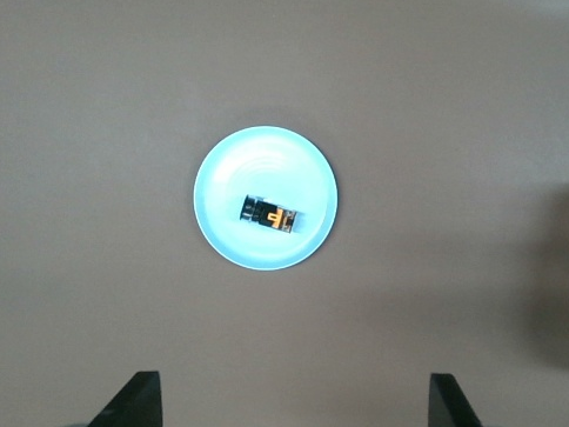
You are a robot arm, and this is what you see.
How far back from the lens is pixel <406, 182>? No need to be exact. roughly 0.59 m
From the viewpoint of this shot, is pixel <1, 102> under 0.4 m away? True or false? false
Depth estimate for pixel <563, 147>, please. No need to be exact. roughly 0.57 m
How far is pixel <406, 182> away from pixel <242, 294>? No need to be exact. roughly 0.27 m
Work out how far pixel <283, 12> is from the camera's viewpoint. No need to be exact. roughly 0.60 m
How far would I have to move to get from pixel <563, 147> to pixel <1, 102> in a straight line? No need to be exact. roughly 0.75 m
